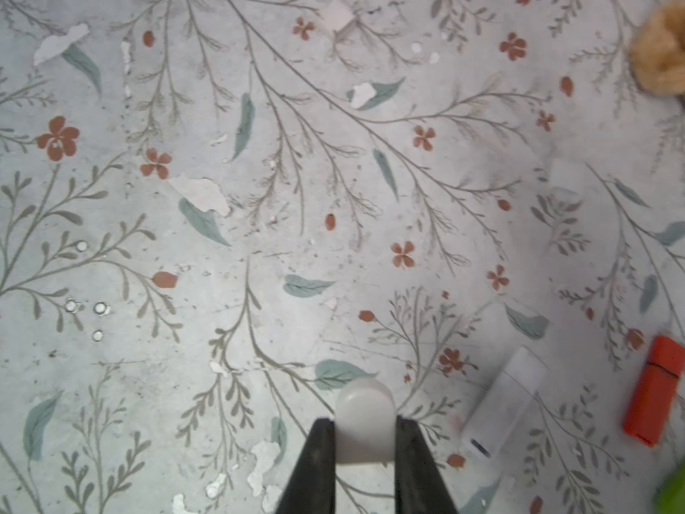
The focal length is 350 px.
<question>What is the depth value of the white usb drive at (504, 404)? No need to be exact.</question>
<answer>17 centimetres</answer>
<question>Depth reading at the floral table at (195, 272)? No need to be exact.</question>
<answer>18 centimetres</answer>
<question>How far apart, point to point, are the usb drive cover at (364, 426) and the red drive at (653, 391)? No need to be exact.</question>
<answer>19 centimetres</answer>
<question>How big is the depth gap between the red drive at (653, 391) and the usb drive cover at (364, 426)? No need to be exact.</question>
<answer>9 centimetres</answer>
